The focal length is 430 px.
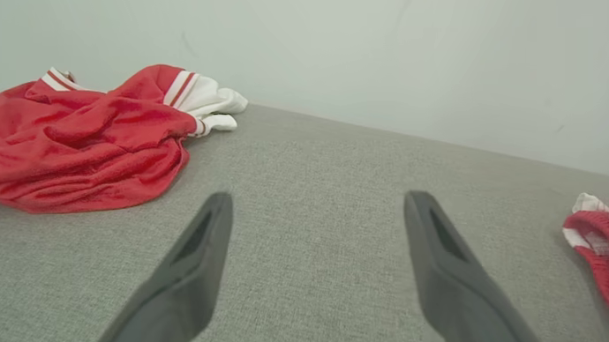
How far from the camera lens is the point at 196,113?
1.434 ft

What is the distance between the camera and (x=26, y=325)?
0.738 feet

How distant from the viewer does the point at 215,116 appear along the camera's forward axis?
0.432 metres

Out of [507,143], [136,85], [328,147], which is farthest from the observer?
[507,143]

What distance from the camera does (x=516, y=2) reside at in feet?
1.884

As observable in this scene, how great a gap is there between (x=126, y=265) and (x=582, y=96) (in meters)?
0.634

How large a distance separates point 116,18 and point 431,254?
730mm

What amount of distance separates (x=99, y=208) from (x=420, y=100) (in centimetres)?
49.1

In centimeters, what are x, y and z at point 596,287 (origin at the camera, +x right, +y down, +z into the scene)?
(19.8, 7.9, 27.8)

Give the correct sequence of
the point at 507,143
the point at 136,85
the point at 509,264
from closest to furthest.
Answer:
the point at 509,264
the point at 136,85
the point at 507,143

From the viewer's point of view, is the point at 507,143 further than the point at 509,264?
Yes

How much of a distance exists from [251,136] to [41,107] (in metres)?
0.187

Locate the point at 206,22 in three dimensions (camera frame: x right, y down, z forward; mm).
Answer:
(-148, -226, 666)

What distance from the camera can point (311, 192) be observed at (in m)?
0.344

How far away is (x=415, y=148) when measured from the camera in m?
0.456

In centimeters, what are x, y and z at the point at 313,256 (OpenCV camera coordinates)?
(0.7, 5.6, 27.9)

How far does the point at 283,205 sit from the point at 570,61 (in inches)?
19.79

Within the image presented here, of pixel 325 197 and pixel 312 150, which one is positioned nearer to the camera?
pixel 325 197

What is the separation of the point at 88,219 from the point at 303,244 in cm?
14.9

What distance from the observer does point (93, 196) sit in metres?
0.307

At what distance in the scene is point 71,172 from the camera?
1.002ft

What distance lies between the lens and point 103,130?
34.5 cm
